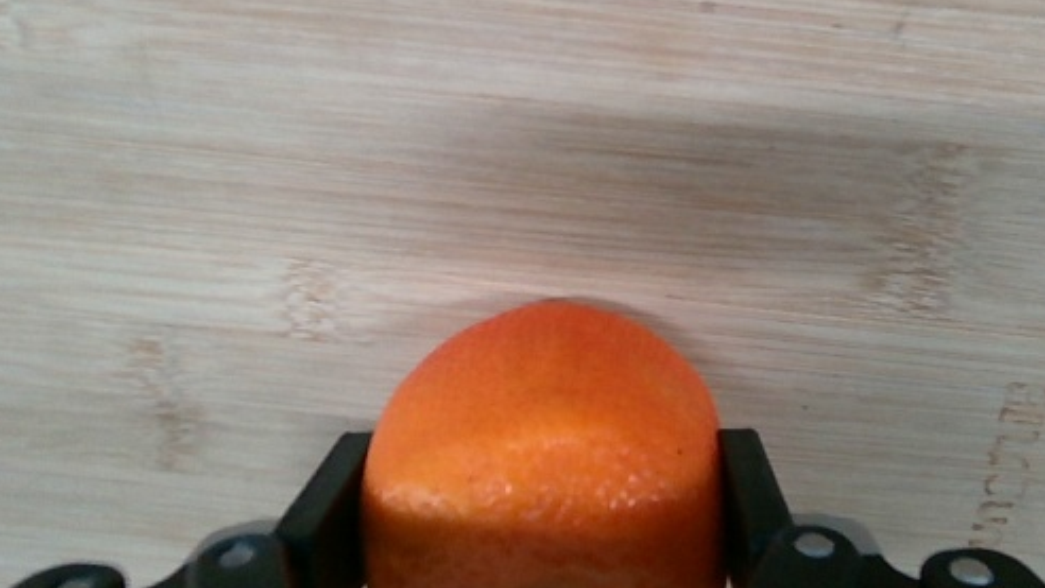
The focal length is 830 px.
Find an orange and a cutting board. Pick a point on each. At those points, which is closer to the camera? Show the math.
Orange: at (542, 510), depth: about 12.6 cm
Cutting board: at (253, 134), depth: about 16.2 cm
Depths: 12.6 < 16.2
Closer to the camera: orange
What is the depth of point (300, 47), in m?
0.156
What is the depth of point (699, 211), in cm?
16.4
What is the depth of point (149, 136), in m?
0.162
